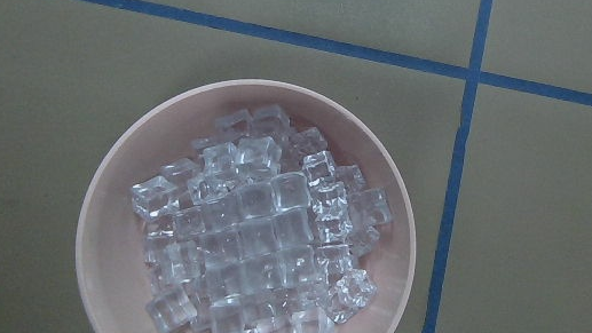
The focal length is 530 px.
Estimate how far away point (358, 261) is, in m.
0.372
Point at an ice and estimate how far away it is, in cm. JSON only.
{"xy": [170, 309], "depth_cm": 35.9}
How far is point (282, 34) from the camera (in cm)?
42.9
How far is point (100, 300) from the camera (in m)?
0.318
